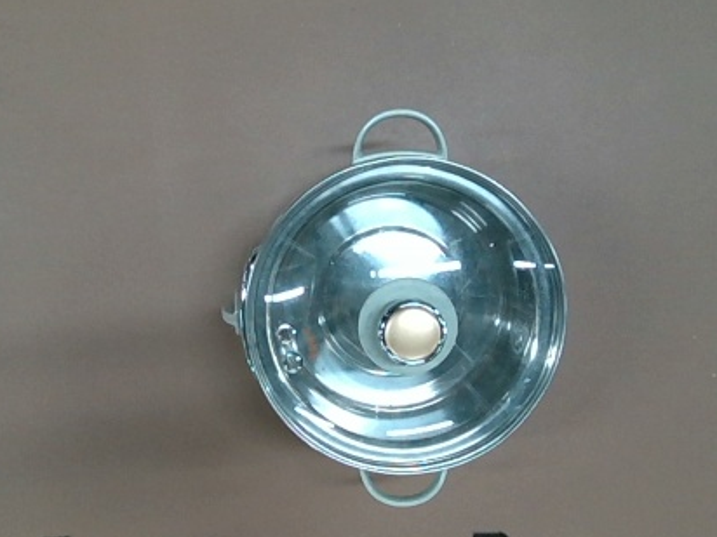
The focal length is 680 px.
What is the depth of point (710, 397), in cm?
64.1
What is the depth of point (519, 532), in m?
0.66
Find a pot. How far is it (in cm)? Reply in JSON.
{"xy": [404, 327], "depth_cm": 45.6}
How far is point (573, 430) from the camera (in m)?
0.65
